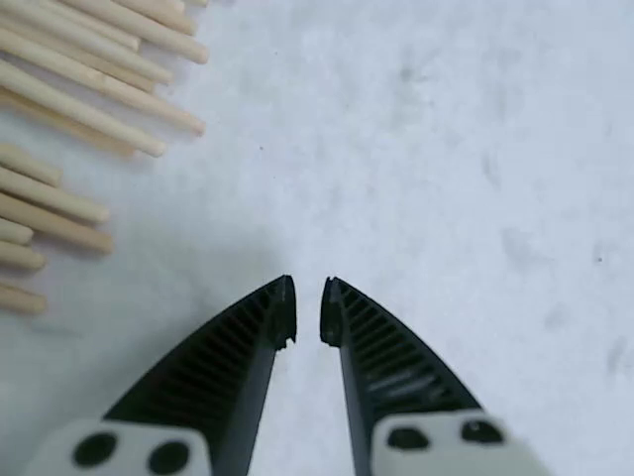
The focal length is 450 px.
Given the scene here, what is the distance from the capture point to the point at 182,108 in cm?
15.4

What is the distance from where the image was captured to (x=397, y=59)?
187 mm

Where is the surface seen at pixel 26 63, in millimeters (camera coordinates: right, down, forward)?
(-89, -52, 132)

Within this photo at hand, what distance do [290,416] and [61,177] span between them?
110mm

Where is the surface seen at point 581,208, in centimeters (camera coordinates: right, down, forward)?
(12.2, -1.4, 21.6)

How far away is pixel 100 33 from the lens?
135 millimetres

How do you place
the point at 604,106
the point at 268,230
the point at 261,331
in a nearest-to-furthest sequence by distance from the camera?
the point at 261,331 < the point at 268,230 < the point at 604,106

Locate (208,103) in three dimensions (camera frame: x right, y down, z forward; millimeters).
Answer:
(-42, -47, 158)

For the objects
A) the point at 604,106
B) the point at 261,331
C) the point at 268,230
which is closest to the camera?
the point at 261,331

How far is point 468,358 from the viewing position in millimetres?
190

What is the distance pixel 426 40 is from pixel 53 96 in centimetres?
14.4

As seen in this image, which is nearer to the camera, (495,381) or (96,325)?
(96,325)

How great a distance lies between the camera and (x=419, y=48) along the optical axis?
191 mm

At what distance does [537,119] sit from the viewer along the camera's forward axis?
208mm

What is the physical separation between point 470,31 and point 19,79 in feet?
0.570

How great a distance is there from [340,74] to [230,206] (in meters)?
0.069

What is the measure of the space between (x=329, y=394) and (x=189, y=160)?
100 mm

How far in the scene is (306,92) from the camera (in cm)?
17.2

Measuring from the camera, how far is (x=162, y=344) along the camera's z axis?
148 mm

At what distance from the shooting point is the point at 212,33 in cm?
16.1

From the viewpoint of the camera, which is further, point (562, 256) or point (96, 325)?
point (562, 256)

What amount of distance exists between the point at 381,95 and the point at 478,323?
0.104 metres
